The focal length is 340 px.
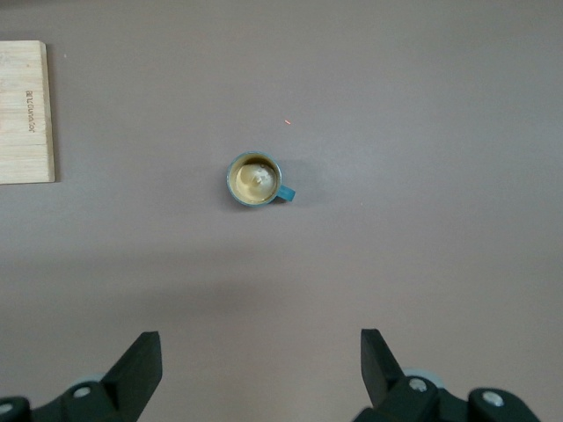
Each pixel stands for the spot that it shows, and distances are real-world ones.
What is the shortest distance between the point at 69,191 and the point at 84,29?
0.932ft

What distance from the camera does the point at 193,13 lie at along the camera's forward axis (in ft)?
1.938

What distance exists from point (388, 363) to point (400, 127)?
21.74 inches

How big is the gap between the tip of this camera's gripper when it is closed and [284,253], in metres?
0.442

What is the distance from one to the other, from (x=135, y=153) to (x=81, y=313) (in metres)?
0.301

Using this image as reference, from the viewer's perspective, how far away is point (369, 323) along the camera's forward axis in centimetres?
61.0

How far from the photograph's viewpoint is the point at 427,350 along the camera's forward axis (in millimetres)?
614

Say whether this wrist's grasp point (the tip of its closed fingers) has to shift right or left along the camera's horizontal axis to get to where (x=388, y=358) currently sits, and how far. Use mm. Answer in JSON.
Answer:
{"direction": "right", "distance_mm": 49}

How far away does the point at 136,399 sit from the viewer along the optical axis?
12.6 cm

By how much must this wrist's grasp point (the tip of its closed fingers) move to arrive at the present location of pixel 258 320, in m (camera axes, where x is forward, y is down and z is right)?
(0.443, 0.133, -0.035)

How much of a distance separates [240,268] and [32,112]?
1.463 feet

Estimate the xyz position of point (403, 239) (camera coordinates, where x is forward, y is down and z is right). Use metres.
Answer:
(0.608, 0.049, 0.214)

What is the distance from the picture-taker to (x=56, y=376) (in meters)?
0.604

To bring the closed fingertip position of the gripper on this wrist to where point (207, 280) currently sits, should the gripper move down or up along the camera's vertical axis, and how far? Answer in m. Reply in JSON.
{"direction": "down", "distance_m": 0.062}

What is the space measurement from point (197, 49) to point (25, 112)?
12.33 inches

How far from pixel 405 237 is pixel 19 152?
0.688m

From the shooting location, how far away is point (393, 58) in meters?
0.598

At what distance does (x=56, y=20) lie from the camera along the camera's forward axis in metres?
0.587

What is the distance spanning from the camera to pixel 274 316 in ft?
1.993

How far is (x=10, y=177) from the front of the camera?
0.581 m

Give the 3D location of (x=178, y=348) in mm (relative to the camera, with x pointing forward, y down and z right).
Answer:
(606, 244, -189)

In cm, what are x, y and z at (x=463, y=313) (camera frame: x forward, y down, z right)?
(61.3, 18.4, 32.6)
